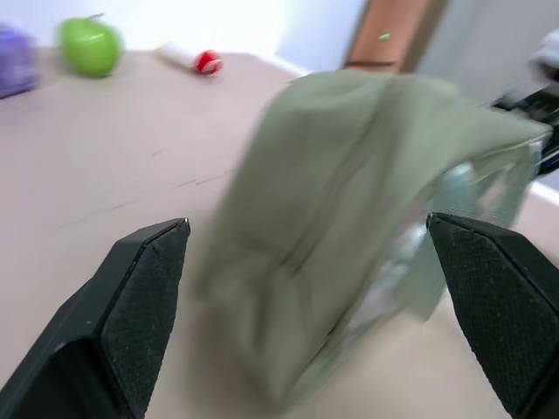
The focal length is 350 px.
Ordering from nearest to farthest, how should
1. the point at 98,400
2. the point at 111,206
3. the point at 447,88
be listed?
the point at 98,400 → the point at 447,88 → the point at 111,206

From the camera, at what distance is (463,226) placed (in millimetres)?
88

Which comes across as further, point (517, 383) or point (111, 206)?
point (111, 206)

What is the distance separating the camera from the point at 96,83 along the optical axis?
1.495 ft

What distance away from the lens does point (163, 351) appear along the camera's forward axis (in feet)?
0.264

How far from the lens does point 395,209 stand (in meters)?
0.117

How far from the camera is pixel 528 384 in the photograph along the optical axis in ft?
0.206

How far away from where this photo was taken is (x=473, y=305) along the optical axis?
8.0cm

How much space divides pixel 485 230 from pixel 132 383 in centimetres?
8.2

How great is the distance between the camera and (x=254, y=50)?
2.862ft

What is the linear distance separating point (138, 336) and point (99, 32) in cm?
49.5

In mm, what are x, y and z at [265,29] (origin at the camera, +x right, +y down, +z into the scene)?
(-37, -452, 860)

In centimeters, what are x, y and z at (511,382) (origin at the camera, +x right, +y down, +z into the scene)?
(4.6, 3.4, 6.7)

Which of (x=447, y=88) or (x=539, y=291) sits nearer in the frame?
(x=539, y=291)

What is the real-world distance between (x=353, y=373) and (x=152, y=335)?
178 millimetres

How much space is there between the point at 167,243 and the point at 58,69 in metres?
0.495

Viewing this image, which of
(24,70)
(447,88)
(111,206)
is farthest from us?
(24,70)

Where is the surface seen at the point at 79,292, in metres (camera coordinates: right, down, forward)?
(-0.038, 0.016, 0.065)

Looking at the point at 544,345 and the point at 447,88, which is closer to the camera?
the point at 544,345

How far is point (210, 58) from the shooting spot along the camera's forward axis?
1.912 feet

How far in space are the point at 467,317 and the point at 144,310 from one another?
0.245ft

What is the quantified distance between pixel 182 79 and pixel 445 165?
1.743ft

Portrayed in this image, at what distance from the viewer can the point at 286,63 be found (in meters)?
0.896
